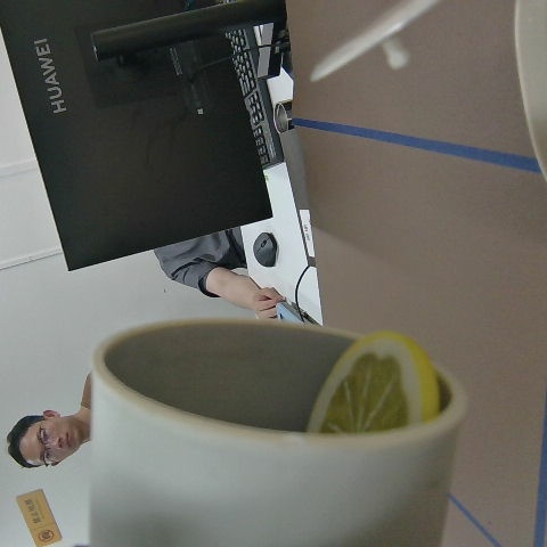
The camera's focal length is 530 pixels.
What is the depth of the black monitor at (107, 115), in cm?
78.9
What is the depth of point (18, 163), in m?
2.470
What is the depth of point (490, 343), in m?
0.461
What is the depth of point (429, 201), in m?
0.488
